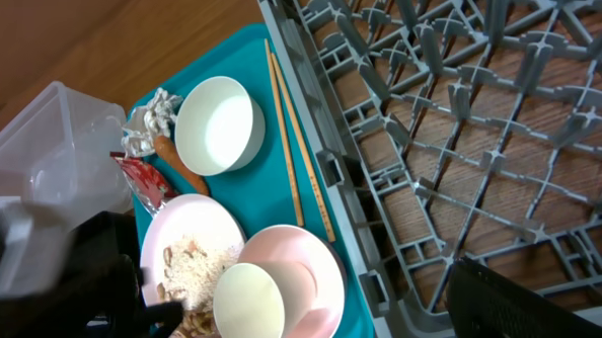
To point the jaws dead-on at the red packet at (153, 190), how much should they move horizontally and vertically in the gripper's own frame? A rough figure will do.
Left 7 inches; down 6 inches.
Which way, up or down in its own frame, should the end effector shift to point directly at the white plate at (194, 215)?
Down.
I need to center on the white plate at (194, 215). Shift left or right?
Left.
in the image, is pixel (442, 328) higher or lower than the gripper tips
Lower.
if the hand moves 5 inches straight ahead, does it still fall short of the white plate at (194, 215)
Yes.
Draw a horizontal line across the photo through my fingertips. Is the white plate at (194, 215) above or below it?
Above.
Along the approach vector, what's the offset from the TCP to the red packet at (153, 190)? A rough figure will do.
12 inches.
